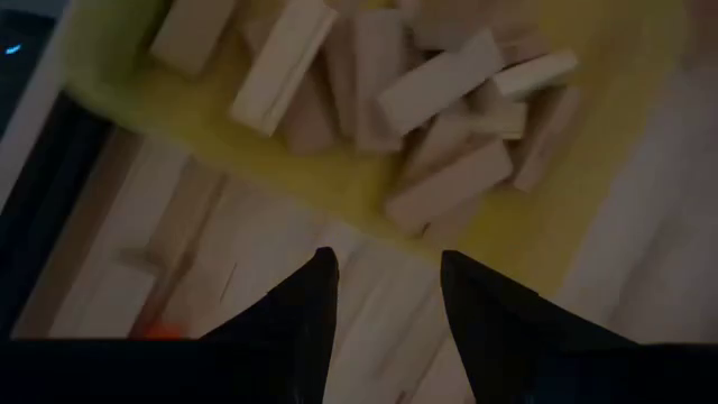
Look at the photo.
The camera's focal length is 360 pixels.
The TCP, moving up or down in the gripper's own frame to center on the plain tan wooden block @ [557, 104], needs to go 1.4 inches up.
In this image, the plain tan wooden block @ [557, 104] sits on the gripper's right.
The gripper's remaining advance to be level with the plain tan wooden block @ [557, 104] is 5.6 inches.
